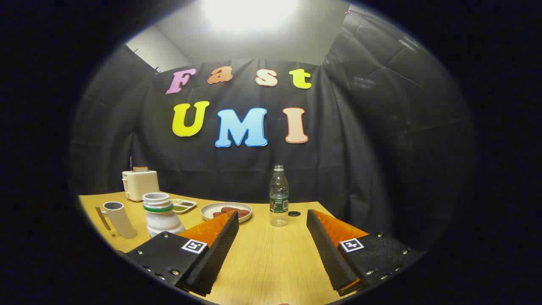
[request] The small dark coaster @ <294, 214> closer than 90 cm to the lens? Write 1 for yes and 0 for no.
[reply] 1
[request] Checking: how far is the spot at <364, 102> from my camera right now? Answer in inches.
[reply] Its depth is about 27.3 in.
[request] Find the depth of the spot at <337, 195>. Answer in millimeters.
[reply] That's 796 mm.
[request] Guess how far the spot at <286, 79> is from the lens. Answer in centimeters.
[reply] The depth is 89.6 cm.
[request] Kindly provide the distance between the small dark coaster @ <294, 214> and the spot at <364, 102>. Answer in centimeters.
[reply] The distance is about 86.0 cm.
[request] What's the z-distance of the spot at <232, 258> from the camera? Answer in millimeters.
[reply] Roughly 212 mm from the viewpoint.
